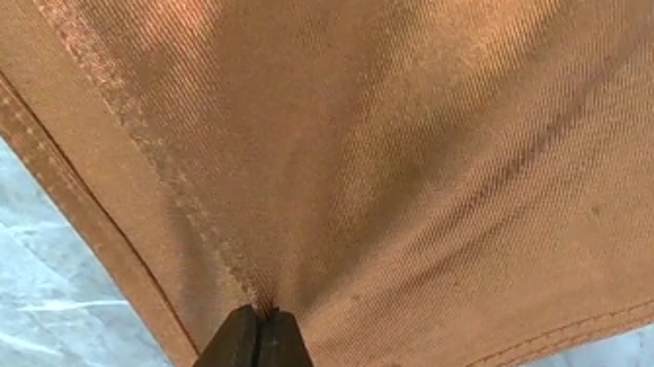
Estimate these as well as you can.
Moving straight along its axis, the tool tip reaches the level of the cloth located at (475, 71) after 2.4 centimetres.
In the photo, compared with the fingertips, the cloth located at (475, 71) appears higher.
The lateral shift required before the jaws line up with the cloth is 3.7 centimetres right.
